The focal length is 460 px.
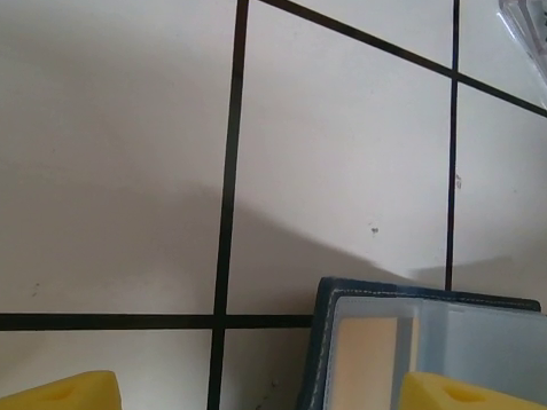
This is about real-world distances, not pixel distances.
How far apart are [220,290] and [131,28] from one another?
75mm

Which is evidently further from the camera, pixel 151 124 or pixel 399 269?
pixel 399 269

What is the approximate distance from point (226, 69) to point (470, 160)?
116 millimetres

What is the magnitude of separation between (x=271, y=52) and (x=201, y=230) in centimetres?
6.1

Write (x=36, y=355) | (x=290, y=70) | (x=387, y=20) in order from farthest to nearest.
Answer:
(x=387, y=20), (x=290, y=70), (x=36, y=355)

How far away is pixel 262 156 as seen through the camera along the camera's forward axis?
139 millimetres

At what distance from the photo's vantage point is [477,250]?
0.19 m

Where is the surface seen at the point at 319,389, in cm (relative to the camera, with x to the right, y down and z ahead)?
(1.1, 4.4, 10.6)

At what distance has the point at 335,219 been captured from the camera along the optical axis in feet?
0.50

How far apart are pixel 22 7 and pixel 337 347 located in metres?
0.11

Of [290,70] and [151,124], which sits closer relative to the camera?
[151,124]

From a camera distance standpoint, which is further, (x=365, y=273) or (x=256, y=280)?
(x=365, y=273)

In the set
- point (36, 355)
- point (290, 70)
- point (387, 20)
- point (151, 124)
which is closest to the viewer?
point (36, 355)

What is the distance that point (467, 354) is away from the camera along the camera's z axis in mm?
165

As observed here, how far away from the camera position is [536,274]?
0.708 ft

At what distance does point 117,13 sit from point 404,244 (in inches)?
4.77

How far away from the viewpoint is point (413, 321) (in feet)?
0.48

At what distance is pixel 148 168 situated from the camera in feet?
0.39

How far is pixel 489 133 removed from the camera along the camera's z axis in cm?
20.3

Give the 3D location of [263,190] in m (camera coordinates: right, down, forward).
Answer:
(-0.003, -0.004, 0.138)

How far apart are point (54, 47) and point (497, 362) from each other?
186mm

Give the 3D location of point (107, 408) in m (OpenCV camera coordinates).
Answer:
(-0.032, 0.040, 0.085)

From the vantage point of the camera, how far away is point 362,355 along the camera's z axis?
123 mm
